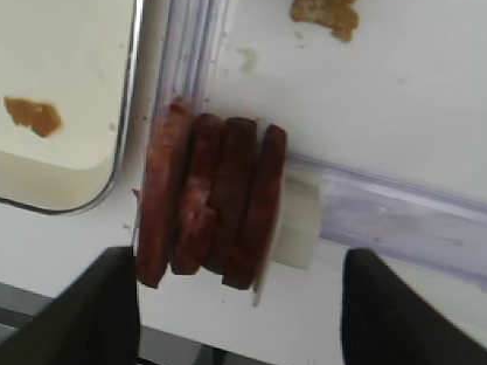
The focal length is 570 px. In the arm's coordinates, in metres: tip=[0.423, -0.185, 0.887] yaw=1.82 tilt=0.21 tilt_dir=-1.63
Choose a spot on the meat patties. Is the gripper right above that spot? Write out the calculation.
Meat patties: at (211, 212)
Spot straight below the gripper: (286, 163)
Offset right in the image: about -0.023 m
Offset up in the image: about -0.014 m
Image right, in the arm's axes = (cos(yaw), sin(yaw)) = (cos(1.82), sin(1.82)) = (-0.247, 0.969)
Image up, in the arm's axes = (-sin(yaw), cos(yaw)) = (-0.969, -0.247)
Move = offset right * image right + offset up * image up = -0.023 * (-0.247, 0.969) + (-0.014) * (-0.969, -0.247) = (0.019, -0.019) m
Target = tip + move = (0.423, -0.185) + (0.019, -0.019) = (0.442, -0.204) m
Distance to move = sqrt(0.019^2 + (-0.019)^2) = 0.027 m
Lined up (within 0.02 m)? 0.027 >= 0.02, so no
